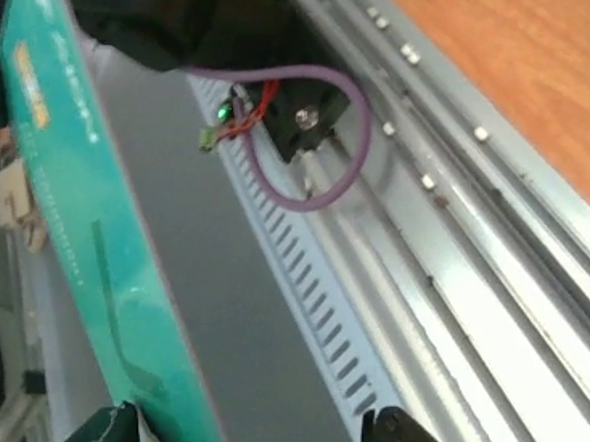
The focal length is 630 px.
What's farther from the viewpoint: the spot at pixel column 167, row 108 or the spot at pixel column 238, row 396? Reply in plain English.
That's the spot at pixel column 167, row 108.
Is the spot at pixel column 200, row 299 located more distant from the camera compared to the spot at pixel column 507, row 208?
yep
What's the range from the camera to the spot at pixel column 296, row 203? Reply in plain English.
Looks like 389 millimetres.
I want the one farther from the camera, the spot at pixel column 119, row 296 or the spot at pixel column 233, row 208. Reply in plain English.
Probably the spot at pixel column 233, row 208.
